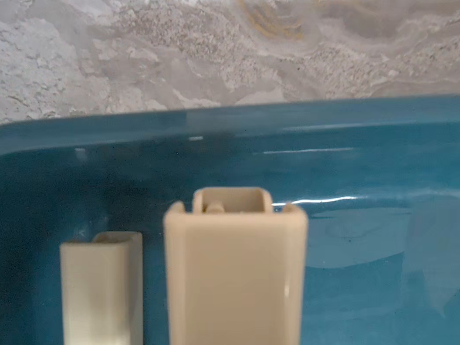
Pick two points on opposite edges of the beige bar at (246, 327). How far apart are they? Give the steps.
Actual span ≈ 2.8 cm
Opposite edges: (170, 327), (299, 327)
Span in pixels = 299 − 170 = 129 px
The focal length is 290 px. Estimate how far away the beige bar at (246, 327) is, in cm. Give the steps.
Depth = focal length × actual span ÷ span in pixels = 290 × 2.8 ÷ 129 = 6.3 cm
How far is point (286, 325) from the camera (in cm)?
6.2
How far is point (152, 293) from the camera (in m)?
0.143
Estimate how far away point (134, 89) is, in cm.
14.3
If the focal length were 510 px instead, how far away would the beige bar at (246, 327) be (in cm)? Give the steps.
Depth = focal length × actual span ÷ span in pixels = 510 × 2.8 ÷ 129 = 11.1 cm
